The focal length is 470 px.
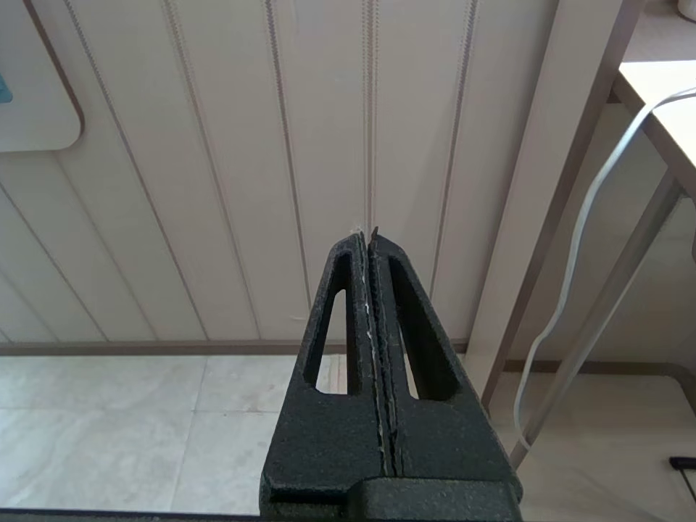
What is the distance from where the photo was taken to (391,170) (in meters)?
0.68

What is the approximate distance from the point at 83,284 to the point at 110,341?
178mm

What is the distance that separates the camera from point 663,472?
873 mm

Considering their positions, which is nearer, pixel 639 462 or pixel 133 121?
pixel 133 121

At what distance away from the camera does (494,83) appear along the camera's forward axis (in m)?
0.59

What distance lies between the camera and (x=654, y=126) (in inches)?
14.13

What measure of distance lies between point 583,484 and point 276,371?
0.61 meters

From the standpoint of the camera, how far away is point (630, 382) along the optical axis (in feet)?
3.19

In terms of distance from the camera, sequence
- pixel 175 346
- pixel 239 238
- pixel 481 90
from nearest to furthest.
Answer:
1. pixel 481 90
2. pixel 239 238
3. pixel 175 346

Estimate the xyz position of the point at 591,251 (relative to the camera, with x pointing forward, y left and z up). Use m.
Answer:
(0.783, -0.395, 0.015)

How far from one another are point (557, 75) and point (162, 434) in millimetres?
849

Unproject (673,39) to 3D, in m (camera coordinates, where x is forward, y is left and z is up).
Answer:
(0.442, -0.294, 0.201)

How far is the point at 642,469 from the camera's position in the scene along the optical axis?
0.88 metres

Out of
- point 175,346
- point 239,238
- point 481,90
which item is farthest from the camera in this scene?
point 175,346

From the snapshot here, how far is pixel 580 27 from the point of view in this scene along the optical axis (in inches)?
17.57

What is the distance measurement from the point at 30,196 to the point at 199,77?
1.139 ft

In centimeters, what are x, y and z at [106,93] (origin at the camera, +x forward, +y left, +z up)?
(58.5, 30.9, 21.4)

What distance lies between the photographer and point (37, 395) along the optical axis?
921 millimetres

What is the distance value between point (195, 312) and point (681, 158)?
791 millimetres

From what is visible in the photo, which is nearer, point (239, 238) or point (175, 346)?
point (239, 238)

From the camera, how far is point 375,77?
585 millimetres

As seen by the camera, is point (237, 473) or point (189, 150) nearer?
point (189, 150)

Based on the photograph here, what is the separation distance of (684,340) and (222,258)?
0.90 meters
